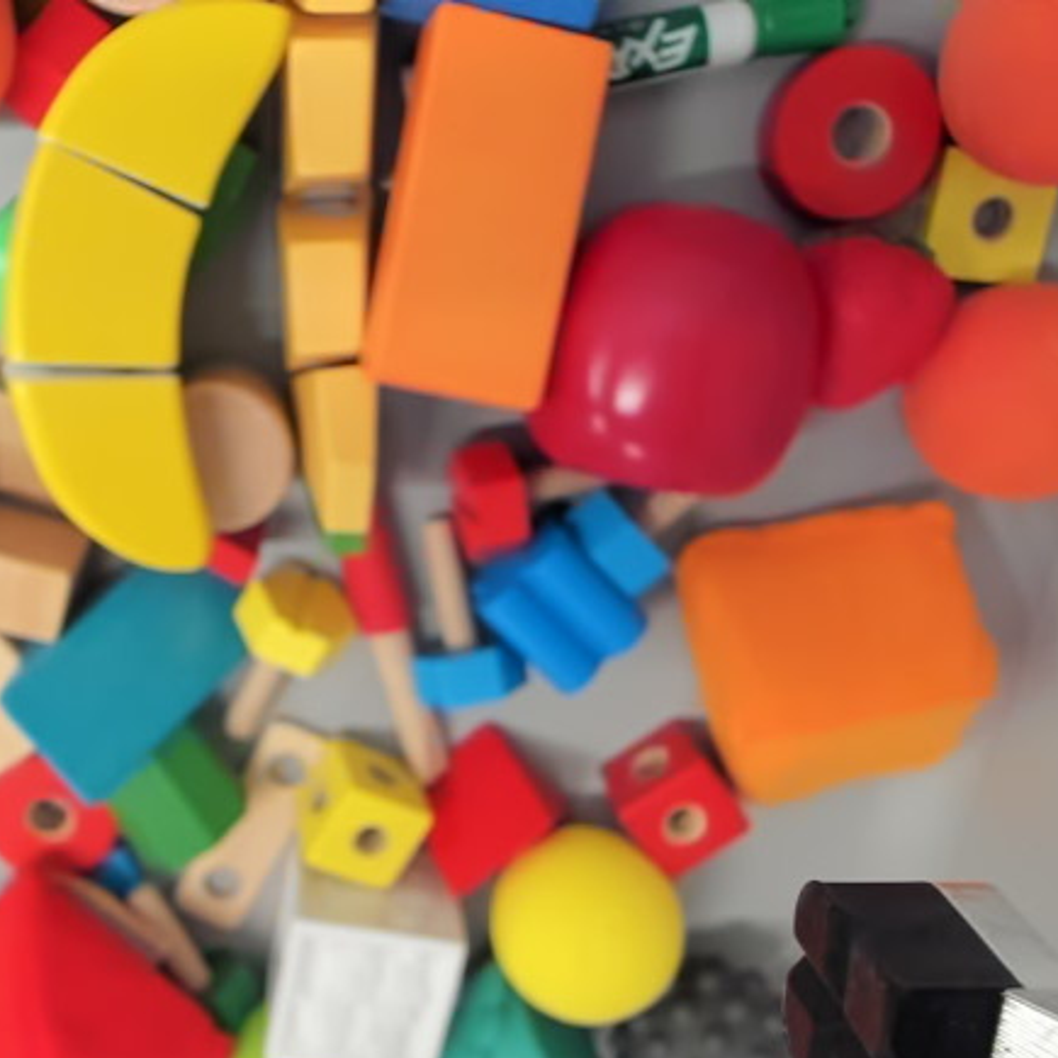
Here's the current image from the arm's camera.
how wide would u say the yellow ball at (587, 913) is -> 6.2 centimeters.
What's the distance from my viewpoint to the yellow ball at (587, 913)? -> 37.9 centimeters.
